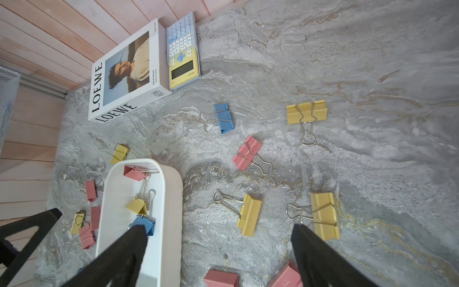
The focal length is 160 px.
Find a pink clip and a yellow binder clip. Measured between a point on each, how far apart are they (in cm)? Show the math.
Pink clip: pixel (131, 172), depth ≈ 32.5 cm
Yellow binder clip: pixel (303, 113), depth ≈ 22.8 cm
Difference in the image plane ≈ 31.4 cm
Depth difference = 32.5 − 22.8 = 9.7 cm
Straight-line distance = √(difference in the image plane² + depth difference²) = √(31.4² + 9.7²) = 32.9 cm
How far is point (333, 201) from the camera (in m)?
0.205
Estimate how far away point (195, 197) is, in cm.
30.2
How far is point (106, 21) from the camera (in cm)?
41.4
